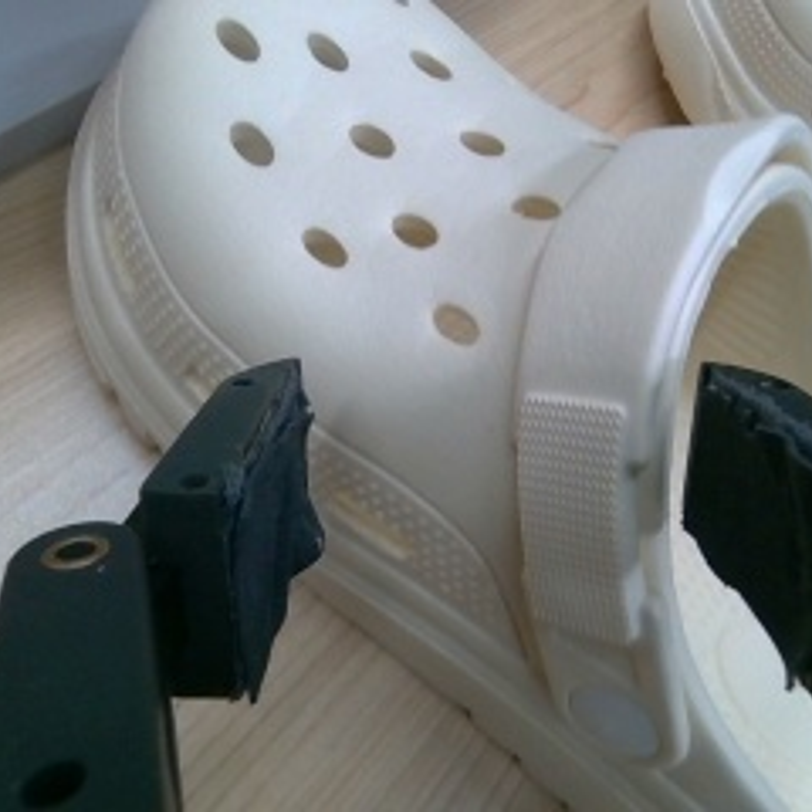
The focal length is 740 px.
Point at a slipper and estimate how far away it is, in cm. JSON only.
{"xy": [350, 211], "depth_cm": 13.2}
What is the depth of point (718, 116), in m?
0.245
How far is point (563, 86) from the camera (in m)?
0.259
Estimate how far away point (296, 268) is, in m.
0.129
